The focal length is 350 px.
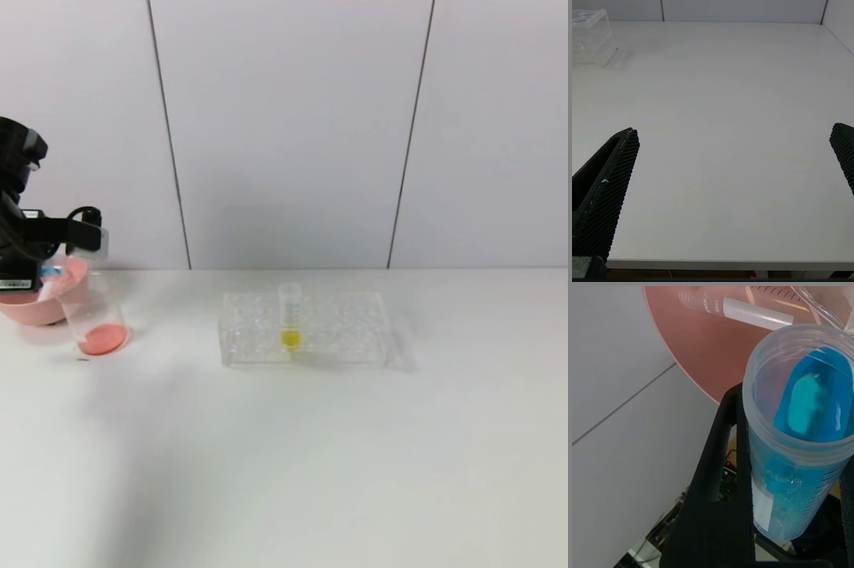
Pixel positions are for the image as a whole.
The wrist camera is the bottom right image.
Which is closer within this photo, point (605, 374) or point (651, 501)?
point (605, 374)

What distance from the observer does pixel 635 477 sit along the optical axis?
53.8 centimetres

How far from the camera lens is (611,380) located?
14.86 inches

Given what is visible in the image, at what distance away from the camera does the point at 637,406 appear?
0.444 metres

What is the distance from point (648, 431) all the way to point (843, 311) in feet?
1.324

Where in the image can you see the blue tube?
(814, 429)

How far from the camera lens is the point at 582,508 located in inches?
18.49

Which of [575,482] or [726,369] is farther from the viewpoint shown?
[575,482]

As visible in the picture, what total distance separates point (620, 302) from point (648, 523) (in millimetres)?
459

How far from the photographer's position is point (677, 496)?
719 mm

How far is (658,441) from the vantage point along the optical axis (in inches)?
21.07

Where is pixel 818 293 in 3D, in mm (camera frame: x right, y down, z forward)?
(38, -48, 117)

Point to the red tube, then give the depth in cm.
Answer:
(739, 303), 22.4 cm

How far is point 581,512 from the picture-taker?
0.474 m

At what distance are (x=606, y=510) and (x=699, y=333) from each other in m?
0.339

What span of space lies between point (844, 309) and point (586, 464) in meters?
0.372

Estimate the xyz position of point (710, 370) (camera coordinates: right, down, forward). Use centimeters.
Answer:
(-0.1, -4.7, 28.4)

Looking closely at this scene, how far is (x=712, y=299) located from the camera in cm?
23.3

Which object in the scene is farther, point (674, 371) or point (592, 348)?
point (674, 371)
